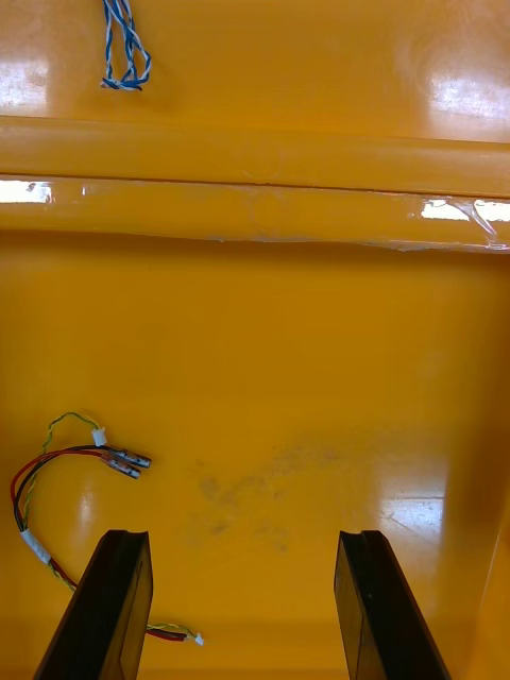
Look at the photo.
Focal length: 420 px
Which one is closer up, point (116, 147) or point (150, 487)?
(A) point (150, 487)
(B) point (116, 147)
(B) point (116, 147)
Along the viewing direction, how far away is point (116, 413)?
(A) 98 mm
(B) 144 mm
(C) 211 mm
(C) 211 mm
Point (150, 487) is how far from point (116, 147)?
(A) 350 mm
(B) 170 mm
(B) 170 mm
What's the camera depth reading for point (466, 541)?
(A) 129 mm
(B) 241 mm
(B) 241 mm
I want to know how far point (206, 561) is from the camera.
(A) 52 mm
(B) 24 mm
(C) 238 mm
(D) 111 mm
(C) 238 mm
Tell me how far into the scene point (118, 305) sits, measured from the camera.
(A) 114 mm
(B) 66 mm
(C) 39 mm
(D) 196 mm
(D) 196 mm
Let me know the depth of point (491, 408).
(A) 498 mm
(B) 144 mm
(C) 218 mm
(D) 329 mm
(C) 218 mm
